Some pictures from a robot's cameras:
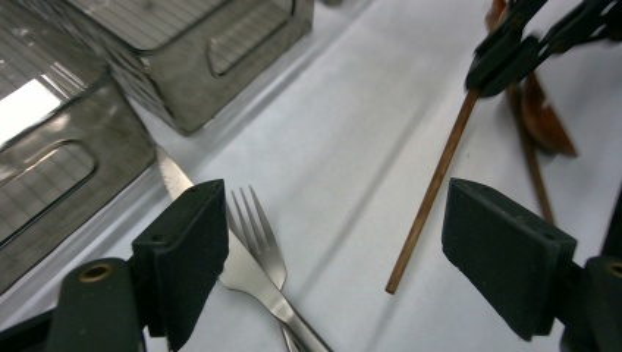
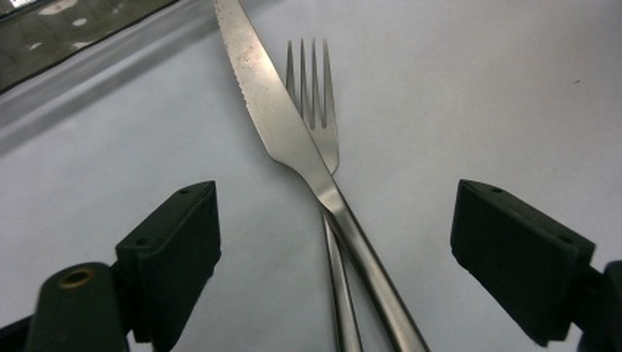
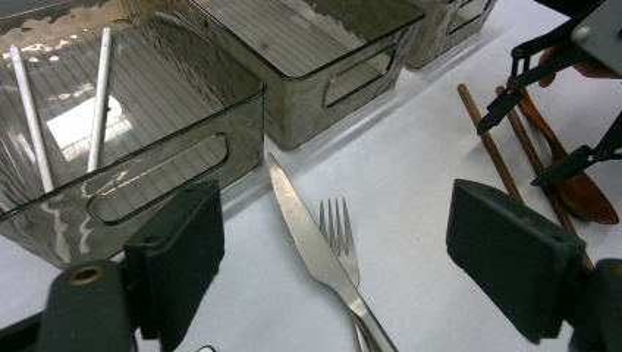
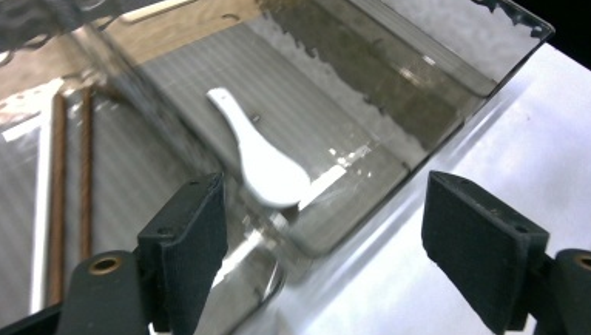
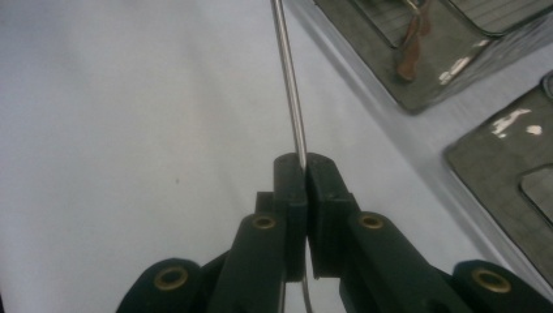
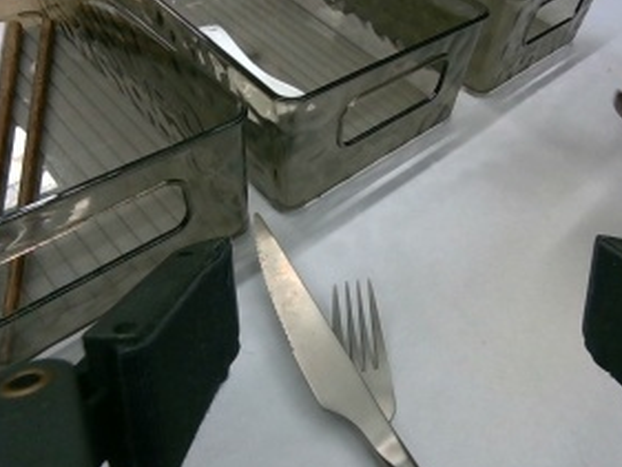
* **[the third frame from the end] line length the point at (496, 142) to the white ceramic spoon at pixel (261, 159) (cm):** 23.9
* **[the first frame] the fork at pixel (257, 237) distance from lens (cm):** 19.5
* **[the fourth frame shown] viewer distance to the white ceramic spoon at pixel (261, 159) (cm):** 25.6
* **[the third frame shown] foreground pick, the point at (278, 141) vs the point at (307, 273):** point at (307, 273)
